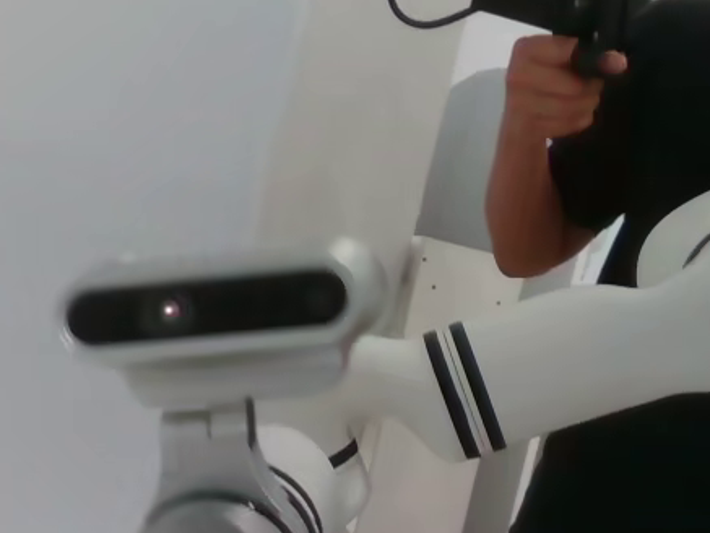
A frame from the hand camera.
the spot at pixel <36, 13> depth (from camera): 631 mm
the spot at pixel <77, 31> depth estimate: 635 mm
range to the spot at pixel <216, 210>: 659 mm
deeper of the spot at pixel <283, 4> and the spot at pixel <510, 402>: the spot at pixel <283, 4>
